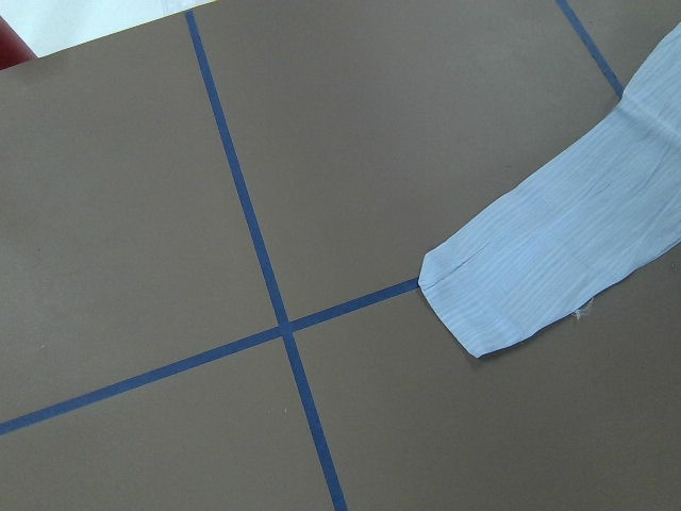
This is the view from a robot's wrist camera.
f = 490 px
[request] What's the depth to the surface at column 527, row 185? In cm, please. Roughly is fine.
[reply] 48 cm
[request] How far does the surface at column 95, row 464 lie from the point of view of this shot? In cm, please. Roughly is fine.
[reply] 42 cm
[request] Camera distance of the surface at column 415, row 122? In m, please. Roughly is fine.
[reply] 0.51 m
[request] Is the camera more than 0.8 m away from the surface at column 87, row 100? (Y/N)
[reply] N
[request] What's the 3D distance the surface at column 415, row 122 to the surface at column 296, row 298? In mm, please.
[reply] 220 mm
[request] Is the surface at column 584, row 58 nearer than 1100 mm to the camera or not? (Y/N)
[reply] Y
